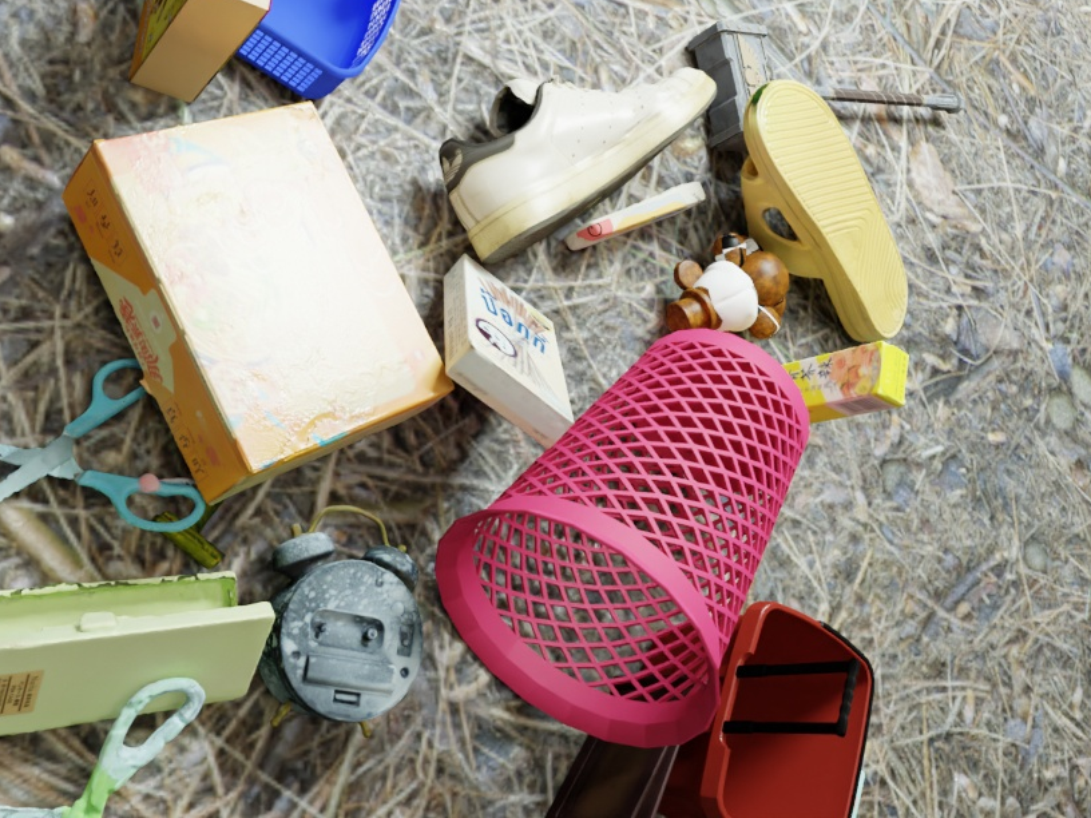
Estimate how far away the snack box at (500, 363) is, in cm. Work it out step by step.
Edge pixels: (443, 309), (572, 410)
True size parallel to the image plane ≈ 10.3 cm
Apparent size = √((572 − 443)² + (410 − 309)²) = 164 px
Focal length ≈ 1230 px
Depth = focal length × true size / apparent size = 1230 × 10.3 / 164 = 77.2 cm
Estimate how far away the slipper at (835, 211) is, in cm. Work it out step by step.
Edge pixels: (755, 90), (873, 341)
True size parallel to the image plane ≈ 22.3 cm
Apparent size = √((873 − 755)² + (341 − 90)²) = 277 px
Depth = focal length × true size / apparent size = 1230 × 22.3 / 277 = 99.0 cm
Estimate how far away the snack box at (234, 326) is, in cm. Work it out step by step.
Edge pixels: (178, 125), (323, 456)
True size parallel to the image plane ≈ 20.6 cm
Apparent size = √((323 − 178)² + (456 − 125)²) = 361 px
Depth = focal length × true size / apparent size = 1230 × 20.6 / 361 = 70.2 cm
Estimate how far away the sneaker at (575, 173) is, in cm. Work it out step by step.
Edge pixels: (466, 237), (709, 75)
True size parallel to the image plane ≈ 20.6 cm
Apparent size = √((709 − 466)² + (237 − 75)²) = 292 px
Depth = focal length × true size / apparent size = 1230 × 20.6 / 292 = 86.8 cm
